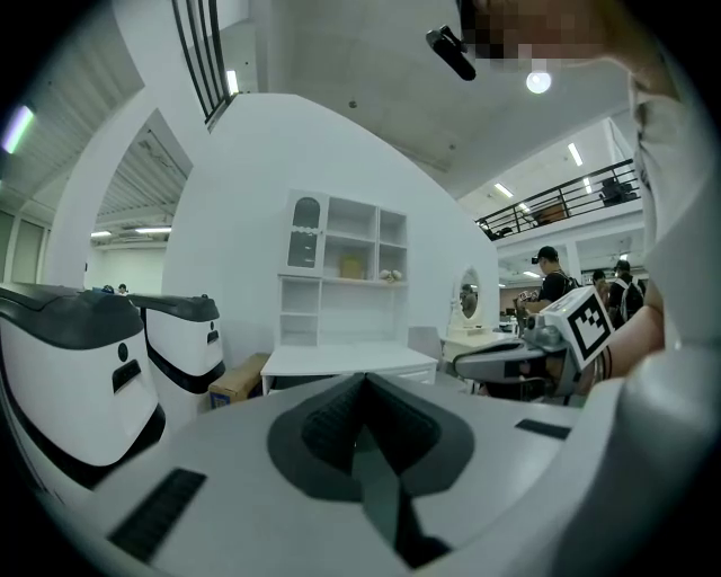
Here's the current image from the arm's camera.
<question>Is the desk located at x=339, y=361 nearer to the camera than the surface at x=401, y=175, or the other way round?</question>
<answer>The desk located at x=339, y=361.</answer>
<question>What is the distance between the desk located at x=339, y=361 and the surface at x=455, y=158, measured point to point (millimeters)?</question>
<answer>It's about 6297mm.</answer>
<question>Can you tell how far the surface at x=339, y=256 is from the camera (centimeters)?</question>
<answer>Estimated at 144.0cm.</answer>
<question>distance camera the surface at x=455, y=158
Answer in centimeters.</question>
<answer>Approximately 417.7cm.</answer>
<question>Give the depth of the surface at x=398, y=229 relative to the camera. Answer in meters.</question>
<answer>Roughly 1.514m.</answer>
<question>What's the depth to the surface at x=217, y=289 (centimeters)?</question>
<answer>The depth is 112.9cm.</answer>
